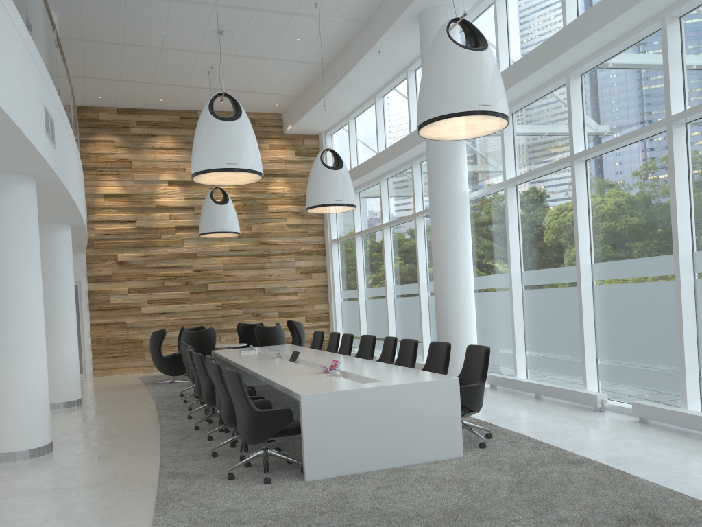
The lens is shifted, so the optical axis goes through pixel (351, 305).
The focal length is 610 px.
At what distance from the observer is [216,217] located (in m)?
12.8

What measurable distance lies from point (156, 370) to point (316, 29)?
29.6ft

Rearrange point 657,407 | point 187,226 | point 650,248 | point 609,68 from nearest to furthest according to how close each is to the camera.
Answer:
point 657,407
point 650,248
point 609,68
point 187,226

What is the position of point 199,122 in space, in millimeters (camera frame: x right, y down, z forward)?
(-1805, -2185, 7259)

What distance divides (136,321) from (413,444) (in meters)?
11.6

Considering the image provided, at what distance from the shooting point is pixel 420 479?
4.97 meters

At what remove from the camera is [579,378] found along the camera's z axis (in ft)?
26.7

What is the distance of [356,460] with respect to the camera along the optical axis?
524cm

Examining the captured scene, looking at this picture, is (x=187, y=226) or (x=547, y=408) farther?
(x=187, y=226)

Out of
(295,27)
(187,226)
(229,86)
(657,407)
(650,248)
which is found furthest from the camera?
(187,226)

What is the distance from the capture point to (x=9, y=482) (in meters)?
5.65

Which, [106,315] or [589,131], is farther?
[106,315]

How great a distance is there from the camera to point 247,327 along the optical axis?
579 inches

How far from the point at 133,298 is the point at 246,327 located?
3118 mm

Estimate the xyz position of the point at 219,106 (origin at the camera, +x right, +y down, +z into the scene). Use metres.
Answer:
(-3.37, -5.12, 15.61)

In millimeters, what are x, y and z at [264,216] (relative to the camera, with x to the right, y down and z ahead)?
(-2314, -2396, 16352)

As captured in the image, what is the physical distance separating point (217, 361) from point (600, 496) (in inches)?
320

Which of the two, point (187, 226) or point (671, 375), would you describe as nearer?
point (671, 375)

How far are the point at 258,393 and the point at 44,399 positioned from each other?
162 inches

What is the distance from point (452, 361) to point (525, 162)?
129 inches

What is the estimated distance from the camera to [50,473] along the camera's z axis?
5.88 meters

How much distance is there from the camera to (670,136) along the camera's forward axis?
6.24m

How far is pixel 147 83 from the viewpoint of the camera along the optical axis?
1378 cm
